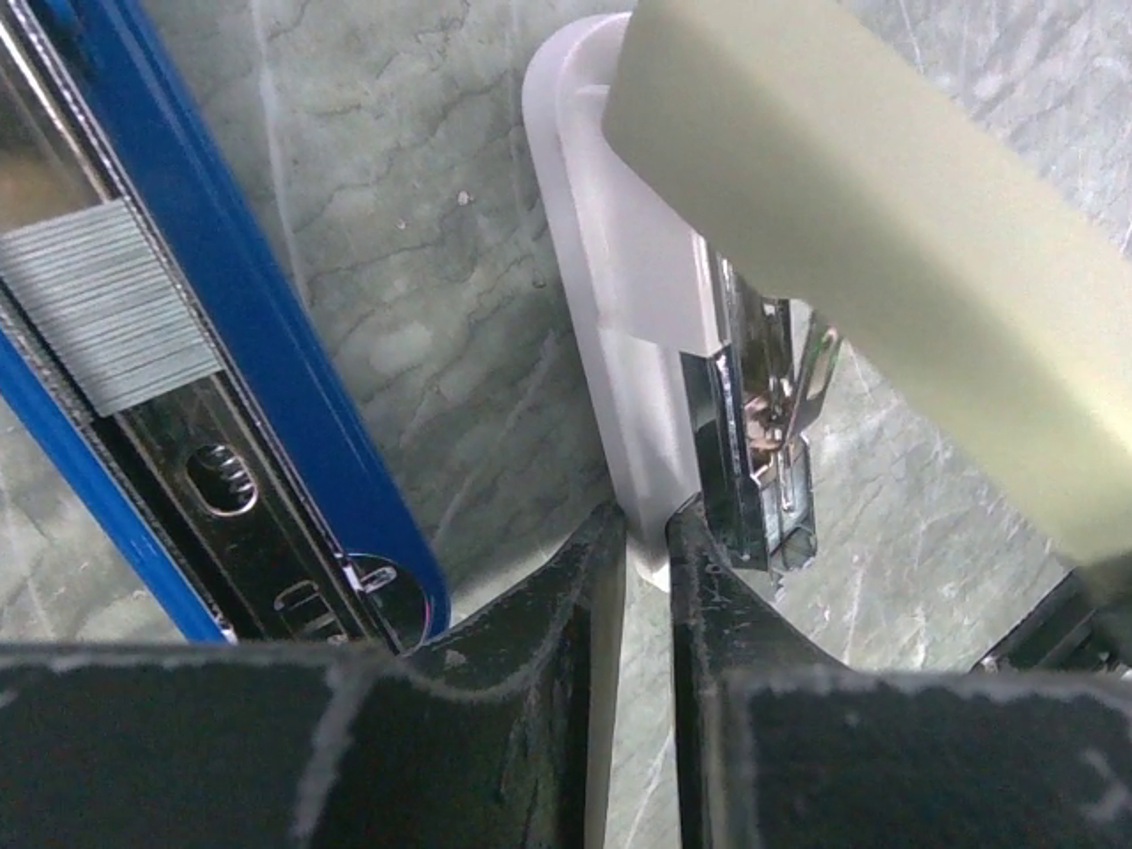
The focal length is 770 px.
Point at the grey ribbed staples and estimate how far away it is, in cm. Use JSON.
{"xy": [99, 329], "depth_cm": 7.6}
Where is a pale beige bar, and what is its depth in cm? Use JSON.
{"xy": [922, 299], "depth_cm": 7.9}
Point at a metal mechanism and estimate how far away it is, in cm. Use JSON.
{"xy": [763, 443], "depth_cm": 13.4}
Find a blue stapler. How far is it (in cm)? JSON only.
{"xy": [267, 299], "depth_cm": 10.5}
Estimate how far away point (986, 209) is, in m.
0.08
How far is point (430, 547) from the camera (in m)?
0.14
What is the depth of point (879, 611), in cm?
22.7
